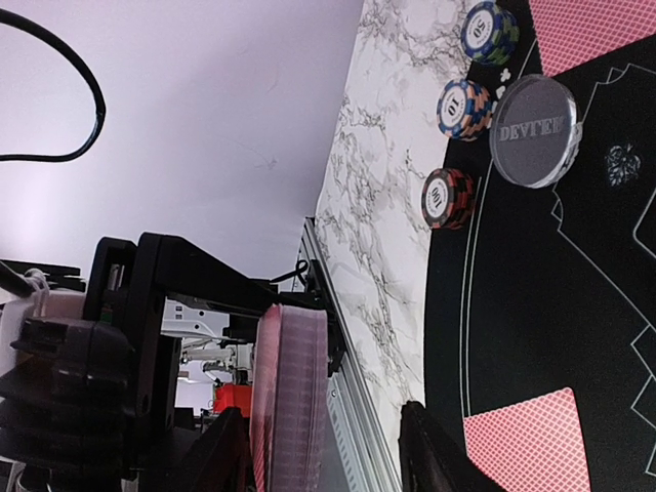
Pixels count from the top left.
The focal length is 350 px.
### From where this photo was taken, how far away is the surface at x=290, y=470 in centimetres?
7.4cm

### Judging by depth only, is the surface at x=110, y=149 nearer to the viewer than the surface at x=437, y=130? (Y/N)
N

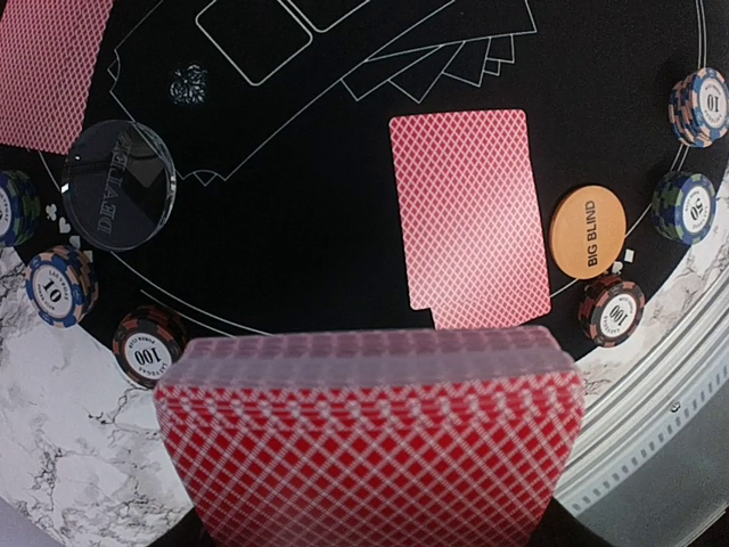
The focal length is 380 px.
### From where this photo was taken, how far away is the surface at x=199, y=302 in centimetres?
17.1cm

### Judging by depth only, is the surface at x=647, y=370 nearer to the viewer than the surface at x=457, y=41? (Y/N)
N

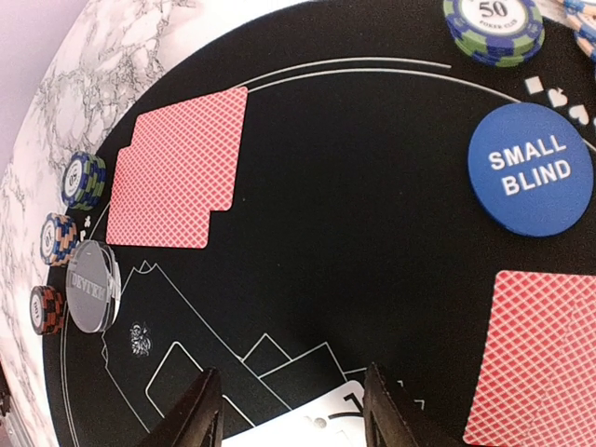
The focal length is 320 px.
### From where this photo was taken, how far away is the surface at x=176, y=212 in centimetres?
15.6cm

### Judging by depth only, is the surface at x=374, y=88 nearer to the viewer than the surface at x=303, y=23? (Y/N)
Y

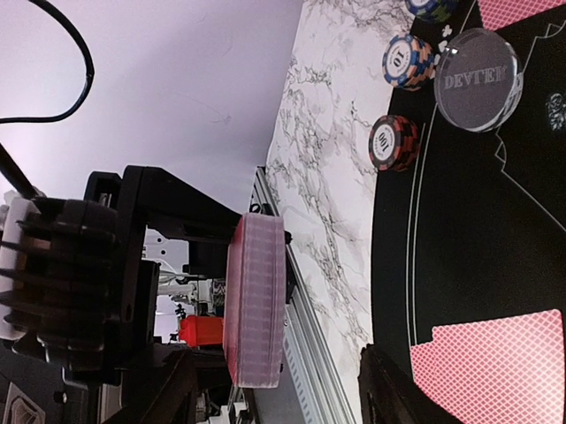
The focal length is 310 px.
### From where this photo was taken, how far away is the surface at x=107, y=106 in centimetres?
50.4cm

### Judging by depth only, is the surface at x=480, y=64 nearer to the viewer than the surface at x=433, y=313? (Y/N)
Y

